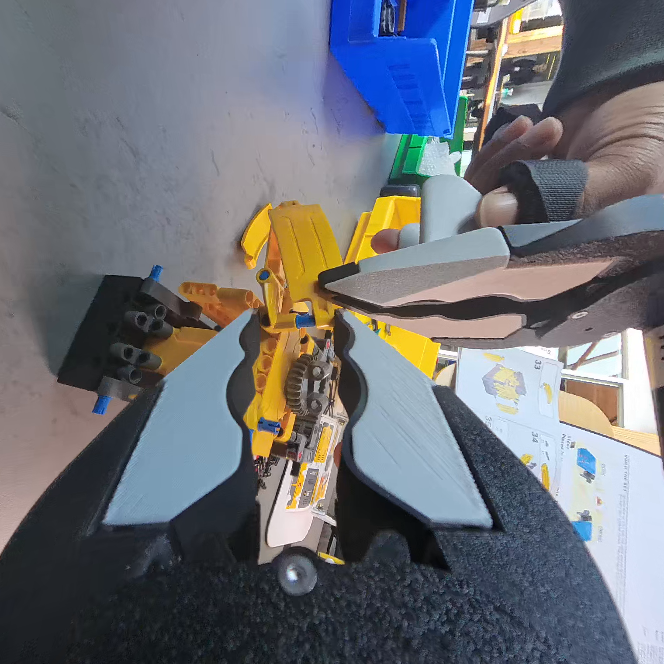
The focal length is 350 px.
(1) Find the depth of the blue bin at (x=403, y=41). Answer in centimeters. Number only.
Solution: 33.2
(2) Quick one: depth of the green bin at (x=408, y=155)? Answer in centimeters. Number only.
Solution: 65.7
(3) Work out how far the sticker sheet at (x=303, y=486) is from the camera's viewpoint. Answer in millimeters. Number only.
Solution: 453
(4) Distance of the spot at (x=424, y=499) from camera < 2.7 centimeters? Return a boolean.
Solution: False
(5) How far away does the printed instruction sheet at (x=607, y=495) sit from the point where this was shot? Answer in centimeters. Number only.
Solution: 44.2
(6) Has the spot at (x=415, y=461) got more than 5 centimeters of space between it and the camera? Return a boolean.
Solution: True
